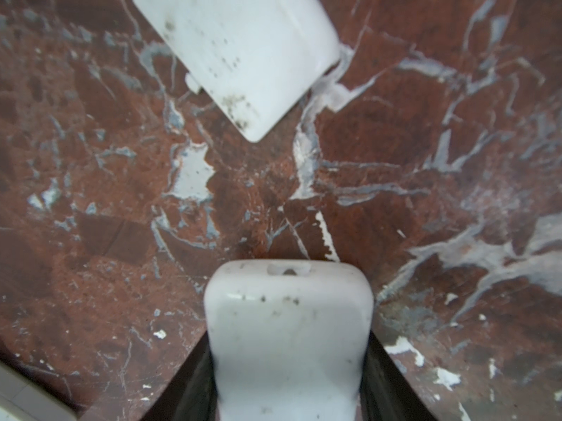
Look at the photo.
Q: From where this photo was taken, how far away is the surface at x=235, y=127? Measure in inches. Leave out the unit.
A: 2.9
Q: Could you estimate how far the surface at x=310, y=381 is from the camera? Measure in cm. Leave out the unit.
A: 7.8
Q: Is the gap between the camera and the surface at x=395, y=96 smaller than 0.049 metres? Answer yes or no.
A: no
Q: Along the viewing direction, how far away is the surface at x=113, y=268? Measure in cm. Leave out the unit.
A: 10.6
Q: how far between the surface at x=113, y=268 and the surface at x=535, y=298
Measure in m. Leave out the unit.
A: 0.161
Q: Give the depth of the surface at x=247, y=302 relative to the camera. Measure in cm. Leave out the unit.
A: 7.0
